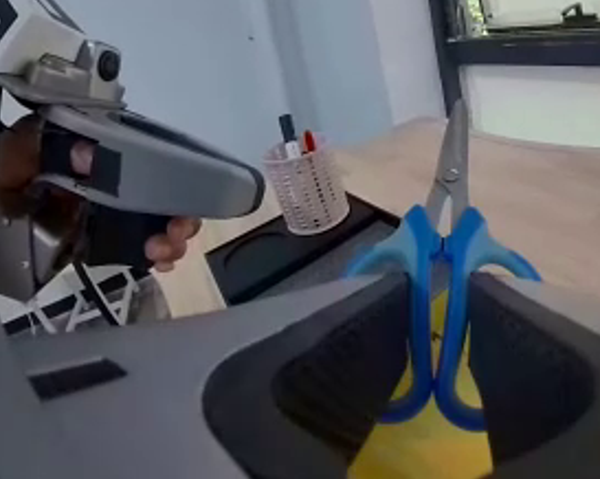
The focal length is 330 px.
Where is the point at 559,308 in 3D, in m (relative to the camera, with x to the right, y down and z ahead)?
(0.061, 0.023, 0.070)

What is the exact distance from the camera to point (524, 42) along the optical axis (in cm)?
69.3

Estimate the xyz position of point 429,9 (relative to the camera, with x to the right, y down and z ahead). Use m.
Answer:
(0.407, -0.788, 0.907)

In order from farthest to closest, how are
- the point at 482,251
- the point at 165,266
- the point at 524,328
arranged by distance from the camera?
the point at 165,266
the point at 482,251
the point at 524,328

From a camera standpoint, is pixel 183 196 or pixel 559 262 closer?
pixel 183 196

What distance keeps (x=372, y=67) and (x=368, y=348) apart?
1105 mm

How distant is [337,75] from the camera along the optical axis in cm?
127.0

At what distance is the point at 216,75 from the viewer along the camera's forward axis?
5.463 ft

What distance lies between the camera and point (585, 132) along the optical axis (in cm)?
71.0

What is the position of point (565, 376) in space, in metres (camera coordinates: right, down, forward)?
(0.054, 0.036, 0.062)

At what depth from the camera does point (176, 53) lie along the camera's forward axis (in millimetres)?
1563

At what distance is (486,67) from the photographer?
35.54 inches

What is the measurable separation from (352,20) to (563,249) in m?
1.030

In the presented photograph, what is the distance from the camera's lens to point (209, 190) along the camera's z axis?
16.5cm

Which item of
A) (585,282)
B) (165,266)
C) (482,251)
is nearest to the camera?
(482,251)

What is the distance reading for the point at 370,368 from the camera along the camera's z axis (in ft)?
0.340

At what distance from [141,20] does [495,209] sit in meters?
1.785

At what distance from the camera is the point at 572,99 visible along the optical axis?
685 mm

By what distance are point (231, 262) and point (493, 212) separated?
0.359 meters

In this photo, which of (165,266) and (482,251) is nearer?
(482,251)

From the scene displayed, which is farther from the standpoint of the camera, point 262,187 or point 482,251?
point 262,187

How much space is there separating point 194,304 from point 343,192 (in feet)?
0.879

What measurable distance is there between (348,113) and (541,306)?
136.0 centimetres
